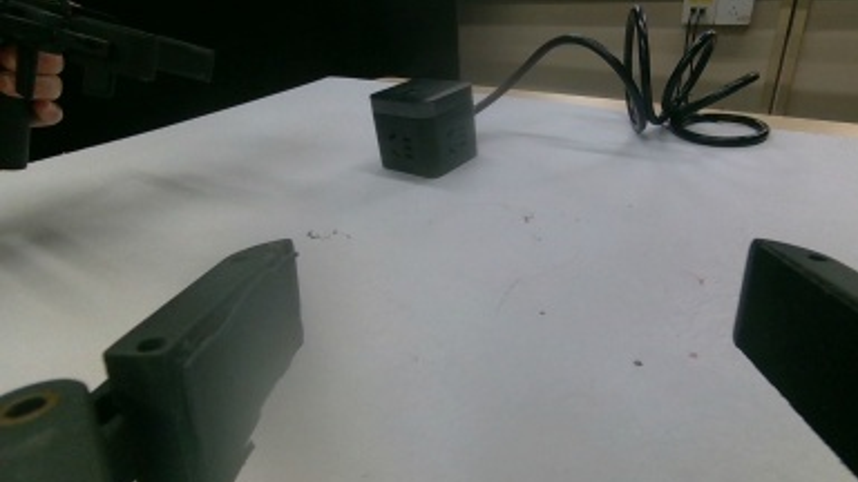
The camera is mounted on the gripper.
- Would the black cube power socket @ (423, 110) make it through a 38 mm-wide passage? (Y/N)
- N.
